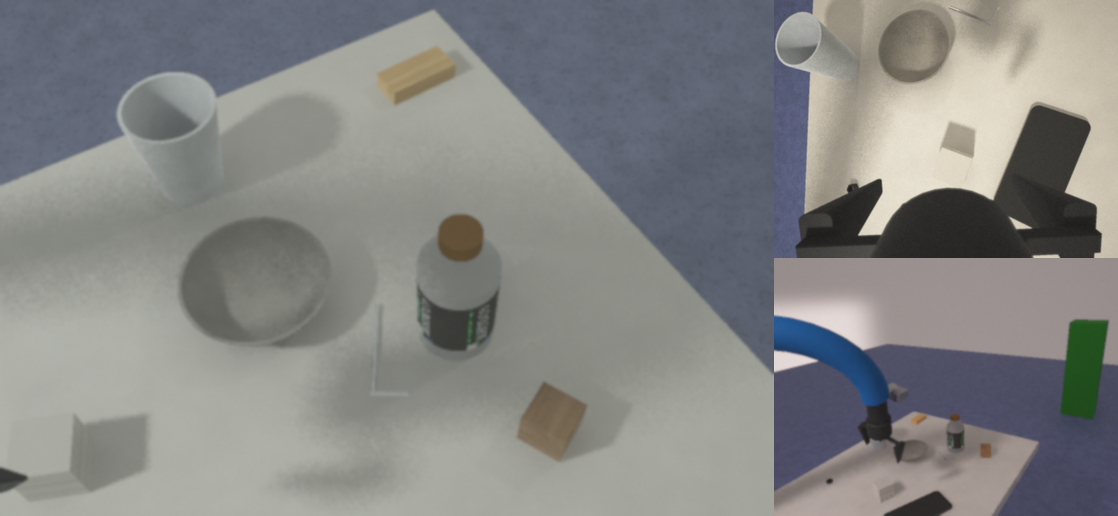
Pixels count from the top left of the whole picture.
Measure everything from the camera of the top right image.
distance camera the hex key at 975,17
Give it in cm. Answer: about 29 centimetres
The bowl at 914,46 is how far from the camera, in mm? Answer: about 307 millimetres
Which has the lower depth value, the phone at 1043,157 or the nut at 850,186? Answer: the phone
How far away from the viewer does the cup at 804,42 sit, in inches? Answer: about 11 inches
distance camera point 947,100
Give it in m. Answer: about 0.29 metres
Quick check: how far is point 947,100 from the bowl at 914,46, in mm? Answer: about 109 millimetres
